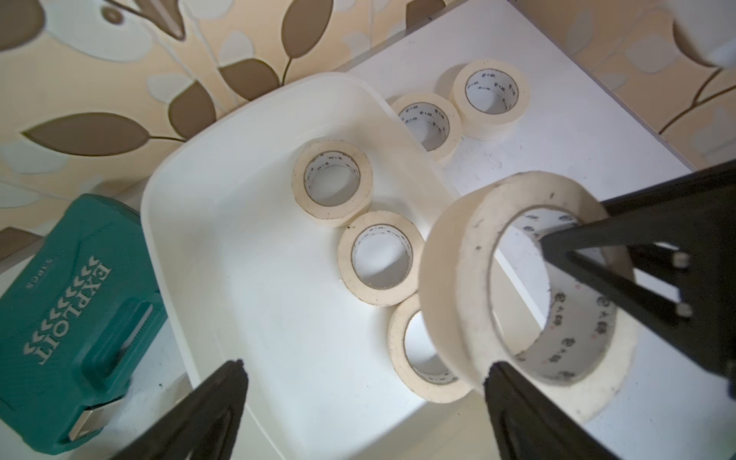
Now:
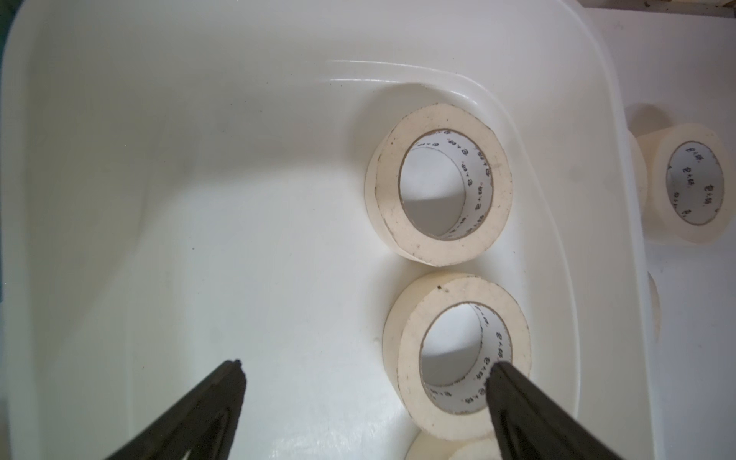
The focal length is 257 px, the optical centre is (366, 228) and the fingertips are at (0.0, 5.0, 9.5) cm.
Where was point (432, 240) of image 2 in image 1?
[334, 207]
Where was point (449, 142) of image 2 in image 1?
[330, 158]
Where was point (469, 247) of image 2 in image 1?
[357, 200]
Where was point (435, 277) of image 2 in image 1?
[347, 225]
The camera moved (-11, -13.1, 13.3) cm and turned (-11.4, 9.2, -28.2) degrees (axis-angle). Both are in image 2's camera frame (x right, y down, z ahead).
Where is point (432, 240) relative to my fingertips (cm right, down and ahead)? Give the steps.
Same point in image 1: (334, 207)
Lens distortion: small
With the camera's turn undone = (334, 207) rotated by (11.4, -9.2, 28.2) degrees = (318, 130)
Parallax in x = 318 − 432 = -114 px
Pixels from centre = 318 − 366 = -48 px
Depth = (focal length × move right − pixels from centre × move ahead) / parallax = (257 × (-11) − (-48) × 13.3) / (-114) = (-2827 − (-638.4)) / (-114) = -2188.6 / (-114) = 19.2 cm
Right of the camera = (x − centre x) × depth / focal length = (432 − 366) × 19.2 / 257 = 4.9 cm
Down from the camera = (y − centre y) × depth / focal length = (240 − 228) × 19.2 / 257 = 0.9 cm
From the fingertips = (right, down, depth) − fingertips = (4.9, 0.9, 19.2) − (0.0, 5.0, 9.5) = (4.9, -4.1, 9.7) cm
If I closed now, would that point be between the fingertips? no
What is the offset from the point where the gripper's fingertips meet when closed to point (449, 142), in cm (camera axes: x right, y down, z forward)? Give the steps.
Same point in image 1: (330, 158)
Lens distortion: small
With the camera's turn undone = (330, 158) rotated by (11.4, -9.2, 28.2) degrees = (339, 78)
Parallax in x = 339 − 449 = -110 px
Pixels from centre = 339 − 366 = -27 px
Depth = (focal length × move right − pixels from centre × move ahead) / parallax = (257 × (-11) − (-27) × 13.3) / (-110) = (-2827 − (-359.1)) / (-110) = -2467.9 / (-110) = 22.4 cm
Right of the camera ≈ 7.2 cm
Down from the camera ≈ -7.1 cm
From the fingertips = (right, down, depth) − fingertips = (7.2, -7.1, 22.4) − (0.0, 5.0, 9.5) = (7.2, -12.1, 12.9) cm
If I closed now, would that point be between the fingertips? no
